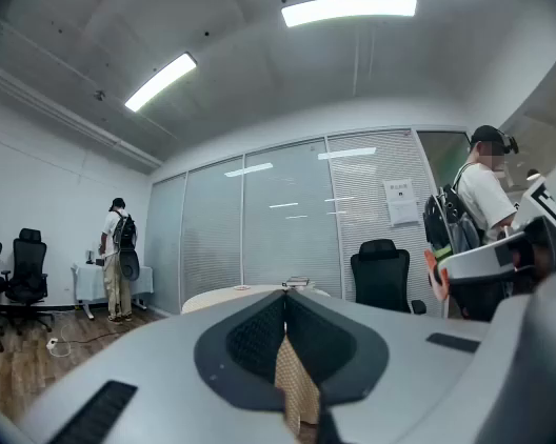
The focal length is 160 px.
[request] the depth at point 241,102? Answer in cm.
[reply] 225.1
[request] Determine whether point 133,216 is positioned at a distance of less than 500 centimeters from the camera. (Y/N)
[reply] Y.
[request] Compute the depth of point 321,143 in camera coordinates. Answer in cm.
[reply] 175.1
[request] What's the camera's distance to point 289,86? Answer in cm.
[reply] 201.6
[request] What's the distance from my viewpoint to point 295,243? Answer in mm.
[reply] 1665
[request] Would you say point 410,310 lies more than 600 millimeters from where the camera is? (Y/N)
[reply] Y.
